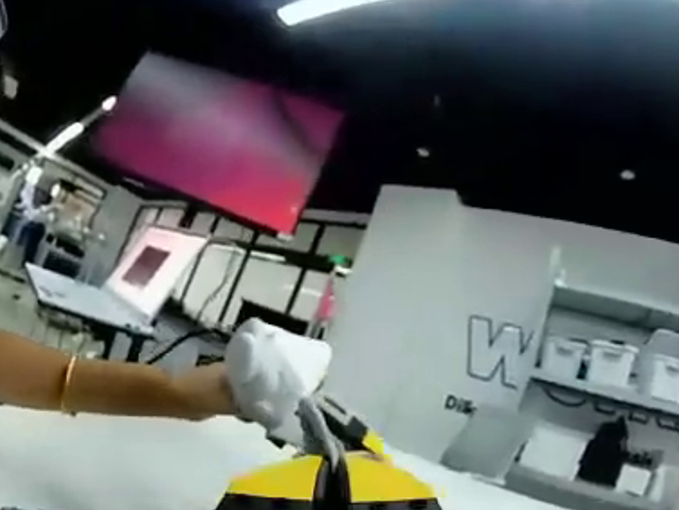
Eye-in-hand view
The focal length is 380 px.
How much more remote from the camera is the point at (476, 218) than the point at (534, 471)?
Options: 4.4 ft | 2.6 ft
4.4 ft
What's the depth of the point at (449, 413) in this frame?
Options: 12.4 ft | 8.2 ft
8.2 ft
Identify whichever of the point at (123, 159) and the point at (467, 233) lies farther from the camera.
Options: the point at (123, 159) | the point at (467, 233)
the point at (467, 233)
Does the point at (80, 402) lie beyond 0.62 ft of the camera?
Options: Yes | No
Yes
